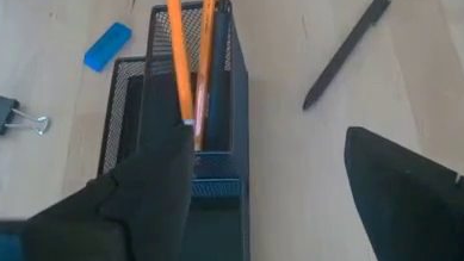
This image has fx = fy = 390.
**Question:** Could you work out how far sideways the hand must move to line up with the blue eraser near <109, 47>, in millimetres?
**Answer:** Left by 131 millimetres

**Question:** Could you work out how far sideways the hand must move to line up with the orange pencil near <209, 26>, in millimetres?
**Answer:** Left by 29 millimetres

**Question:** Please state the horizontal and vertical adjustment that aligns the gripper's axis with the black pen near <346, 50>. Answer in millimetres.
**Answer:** Right by 83 millimetres / down by 35 millimetres

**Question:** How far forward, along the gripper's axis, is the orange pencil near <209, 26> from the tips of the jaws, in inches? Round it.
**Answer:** About 6 inches

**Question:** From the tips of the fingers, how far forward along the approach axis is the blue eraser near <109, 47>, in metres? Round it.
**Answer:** About 0.25 metres

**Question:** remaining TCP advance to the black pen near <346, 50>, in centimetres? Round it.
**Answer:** About 23 centimetres

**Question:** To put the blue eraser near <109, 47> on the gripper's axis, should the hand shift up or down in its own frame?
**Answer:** Down

